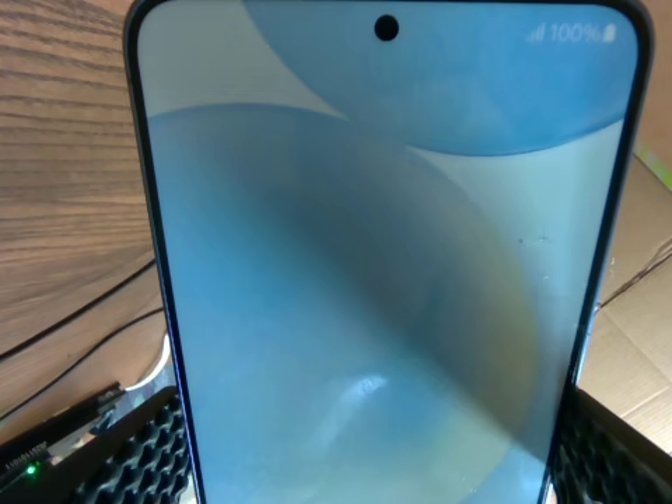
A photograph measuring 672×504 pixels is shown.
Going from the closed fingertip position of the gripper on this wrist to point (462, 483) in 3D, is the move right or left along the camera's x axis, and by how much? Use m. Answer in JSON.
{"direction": "right", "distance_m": 0.023}

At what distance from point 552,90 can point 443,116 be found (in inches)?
0.62

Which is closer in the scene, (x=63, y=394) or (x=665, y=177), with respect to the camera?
(x=63, y=394)

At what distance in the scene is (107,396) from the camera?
2.006 ft

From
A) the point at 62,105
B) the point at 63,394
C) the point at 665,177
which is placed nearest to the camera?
the point at 62,105

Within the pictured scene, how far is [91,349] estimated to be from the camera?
0.439m

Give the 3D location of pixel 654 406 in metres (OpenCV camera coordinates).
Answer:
(0.582, 0.283, 0.794)

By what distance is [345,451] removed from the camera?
0.092 metres

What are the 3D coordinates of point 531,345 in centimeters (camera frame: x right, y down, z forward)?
(3.5, 1.7, 8.0)

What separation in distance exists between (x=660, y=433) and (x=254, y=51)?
1.019 m

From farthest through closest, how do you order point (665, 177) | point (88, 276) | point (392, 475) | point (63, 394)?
point (665, 177) → point (63, 394) → point (88, 276) → point (392, 475)

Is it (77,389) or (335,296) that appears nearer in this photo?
(335,296)

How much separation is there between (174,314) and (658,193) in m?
0.890

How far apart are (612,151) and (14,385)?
1.476 ft

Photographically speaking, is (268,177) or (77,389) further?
(77,389)

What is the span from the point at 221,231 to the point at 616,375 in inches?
36.84

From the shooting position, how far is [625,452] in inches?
2.68

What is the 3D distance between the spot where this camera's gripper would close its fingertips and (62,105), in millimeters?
172

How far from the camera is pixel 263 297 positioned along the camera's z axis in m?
0.080

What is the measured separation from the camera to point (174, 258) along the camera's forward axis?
7.8 centimetres

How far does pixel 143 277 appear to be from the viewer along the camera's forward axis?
1.286 feet

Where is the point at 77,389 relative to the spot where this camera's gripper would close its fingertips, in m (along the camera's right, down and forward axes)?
(-0.288, 0.118, 0.418)

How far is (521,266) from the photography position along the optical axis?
2.92 inches

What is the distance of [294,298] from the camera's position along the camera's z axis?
3.13 inches

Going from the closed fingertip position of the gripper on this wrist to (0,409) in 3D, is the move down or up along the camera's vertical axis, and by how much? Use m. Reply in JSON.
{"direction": "down", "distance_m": 0.099}

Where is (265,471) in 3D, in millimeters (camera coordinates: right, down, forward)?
(-15, 46, 95)

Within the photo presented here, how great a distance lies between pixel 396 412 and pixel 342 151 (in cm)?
5.1
